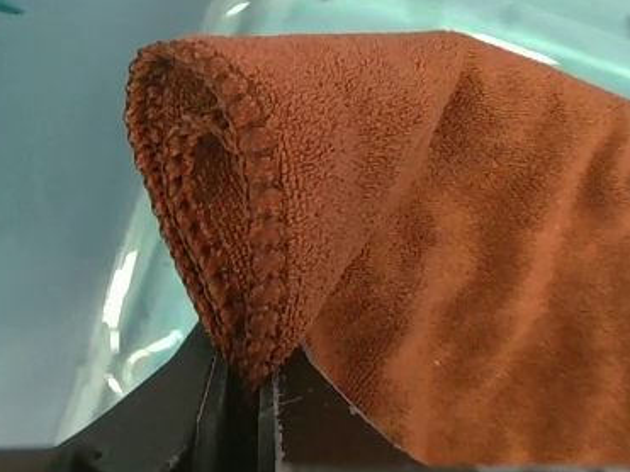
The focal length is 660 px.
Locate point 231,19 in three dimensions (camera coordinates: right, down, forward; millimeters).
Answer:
(-28, -72, 217)

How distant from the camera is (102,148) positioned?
20.8 cm

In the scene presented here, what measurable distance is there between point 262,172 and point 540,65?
116 mm

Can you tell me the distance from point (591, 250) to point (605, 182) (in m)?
0.019

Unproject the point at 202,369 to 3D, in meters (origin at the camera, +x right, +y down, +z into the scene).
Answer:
(-0.017, 0.021, 0.103)

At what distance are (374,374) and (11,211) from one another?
0.117m

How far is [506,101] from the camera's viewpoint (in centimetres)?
17.7

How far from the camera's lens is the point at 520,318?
0.600 feet

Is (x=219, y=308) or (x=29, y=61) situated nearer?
(x=219, y=308)

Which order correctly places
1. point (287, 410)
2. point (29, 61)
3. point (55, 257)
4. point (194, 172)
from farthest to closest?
1. point (55, 257)
2. point (29, 61)
3. point (194, 172)
4. point (287, 410)

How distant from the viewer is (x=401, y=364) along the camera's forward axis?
180 mm

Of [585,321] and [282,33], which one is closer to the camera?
[585,321]

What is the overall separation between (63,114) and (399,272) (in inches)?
4.24

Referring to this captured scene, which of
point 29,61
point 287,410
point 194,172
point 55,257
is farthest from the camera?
point 55,257

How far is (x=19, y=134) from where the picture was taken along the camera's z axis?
184 millimetres

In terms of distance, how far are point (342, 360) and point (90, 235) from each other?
0.100 m

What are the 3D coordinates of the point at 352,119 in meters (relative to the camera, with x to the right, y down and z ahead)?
(0.007, -0.021, 0.119)

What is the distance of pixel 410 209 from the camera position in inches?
7.14

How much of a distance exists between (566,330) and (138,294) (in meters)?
0.149

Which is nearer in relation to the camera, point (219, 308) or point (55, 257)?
point (219, 308)

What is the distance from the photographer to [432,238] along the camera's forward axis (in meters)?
0.182

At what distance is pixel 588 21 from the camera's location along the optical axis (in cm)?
18.8

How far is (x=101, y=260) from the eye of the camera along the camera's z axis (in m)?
0.233
